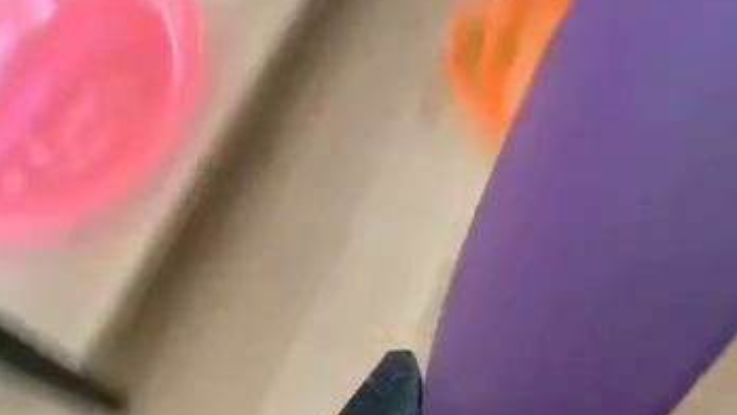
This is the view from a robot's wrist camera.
Is it the spot at <445, 111> or the spot at <481, 325> that's farther from the camera?
=> the spot at <445, 111>
I'd like to know the distance between the spot at <157, 231> and the spot at <128, 32>. Report lengths in meters.
=> 0.097 m
distance from camera to the spot at <458, 166>? Report lengths in meters.
=> 0.306 m
If I'm looking through this camera, how far away is the spot at <128, 32>? Report lengths in meters.
=> 0.304 m
How much farther into the scene does the spot at <212, 1> lie than the spot at <157, 231>? Report lengths in meters.
=> 0.046 m
Depth of the spot at <219, 261> from the viewer? Report lengths in meters.
=> 0.297 m
